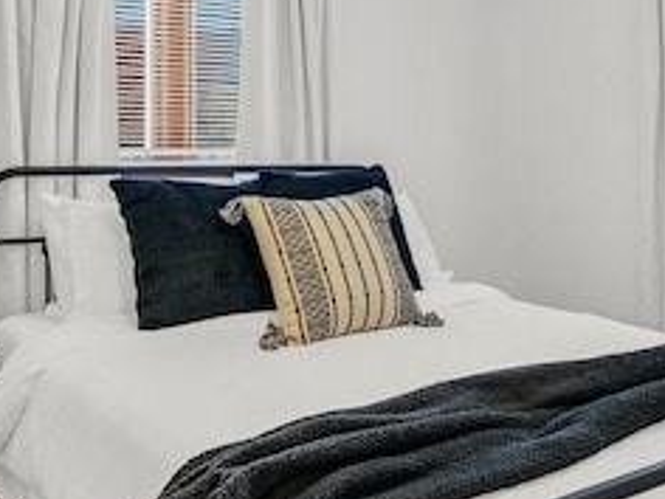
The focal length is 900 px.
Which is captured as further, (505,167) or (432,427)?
(505,167)

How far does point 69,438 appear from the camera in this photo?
6.90 feet

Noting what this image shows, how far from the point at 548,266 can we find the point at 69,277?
2.50 metres

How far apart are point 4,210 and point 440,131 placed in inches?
84.5

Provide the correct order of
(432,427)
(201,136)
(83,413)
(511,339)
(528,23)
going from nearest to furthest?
(432,427) < (83,413) < (511,339) < (201,136) < (528,23)

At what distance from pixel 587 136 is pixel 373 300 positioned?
2052 millimetres

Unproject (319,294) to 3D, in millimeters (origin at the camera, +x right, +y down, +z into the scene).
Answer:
(-32, 118, 2546)

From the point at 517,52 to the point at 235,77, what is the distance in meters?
1.65

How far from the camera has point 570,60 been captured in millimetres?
4256

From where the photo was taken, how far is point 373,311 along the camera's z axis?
262 cm

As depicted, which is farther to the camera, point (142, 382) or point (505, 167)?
point (505, 167)

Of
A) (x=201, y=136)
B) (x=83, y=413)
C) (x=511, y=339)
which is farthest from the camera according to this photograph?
(x=201, y=136)

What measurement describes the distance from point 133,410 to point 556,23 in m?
3.15

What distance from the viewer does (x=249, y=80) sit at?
12.0ft

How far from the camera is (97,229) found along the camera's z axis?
290cm

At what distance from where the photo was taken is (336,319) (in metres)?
2.55

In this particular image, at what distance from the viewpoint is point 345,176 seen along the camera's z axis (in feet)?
10.4

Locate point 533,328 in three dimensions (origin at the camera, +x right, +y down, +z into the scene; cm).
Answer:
(59, 22, 265)

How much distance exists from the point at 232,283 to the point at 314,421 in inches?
45.6

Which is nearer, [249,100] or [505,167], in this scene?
[249,100]

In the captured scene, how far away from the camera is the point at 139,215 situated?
2.77m

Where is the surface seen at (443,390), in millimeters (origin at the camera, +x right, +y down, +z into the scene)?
(235, 288, 1918)

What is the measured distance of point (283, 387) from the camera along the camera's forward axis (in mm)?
2060
